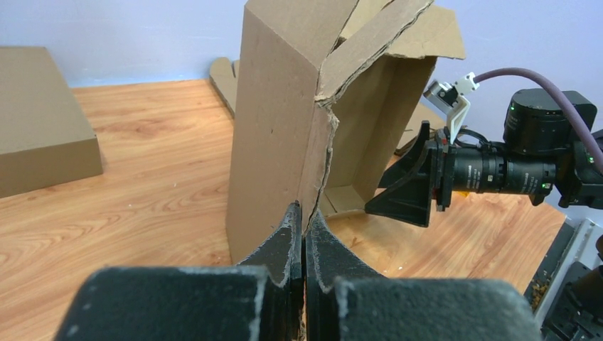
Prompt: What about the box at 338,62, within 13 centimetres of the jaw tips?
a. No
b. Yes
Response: b. Yes

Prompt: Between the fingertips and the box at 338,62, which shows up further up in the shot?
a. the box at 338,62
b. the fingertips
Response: a. the box at 338,62

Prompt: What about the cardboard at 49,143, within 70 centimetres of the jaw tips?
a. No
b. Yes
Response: b. Yes

